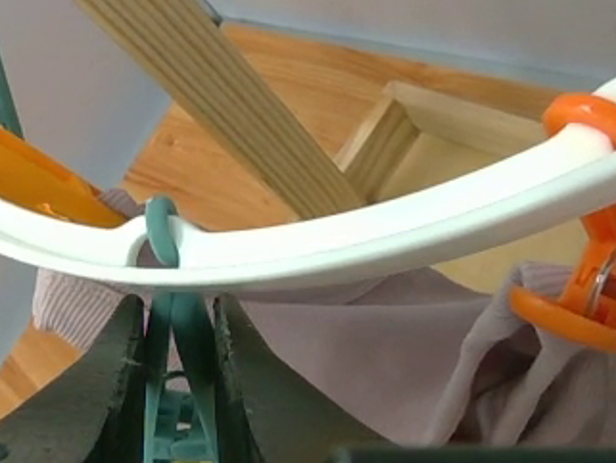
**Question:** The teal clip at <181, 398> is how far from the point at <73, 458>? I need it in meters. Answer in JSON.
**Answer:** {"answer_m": 0.074}

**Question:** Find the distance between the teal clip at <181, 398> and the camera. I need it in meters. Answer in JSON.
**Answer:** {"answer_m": 0.140}

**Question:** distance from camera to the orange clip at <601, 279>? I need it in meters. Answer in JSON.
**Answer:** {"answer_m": 0.160}

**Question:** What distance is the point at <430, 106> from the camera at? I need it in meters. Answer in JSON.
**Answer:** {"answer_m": 0.580}

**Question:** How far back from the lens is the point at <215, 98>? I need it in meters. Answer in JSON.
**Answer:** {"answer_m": 0.449}

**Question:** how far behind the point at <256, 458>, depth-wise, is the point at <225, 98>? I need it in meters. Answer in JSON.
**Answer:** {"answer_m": 0.385}

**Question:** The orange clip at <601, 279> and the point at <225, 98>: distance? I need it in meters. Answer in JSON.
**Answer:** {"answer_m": 0.327}

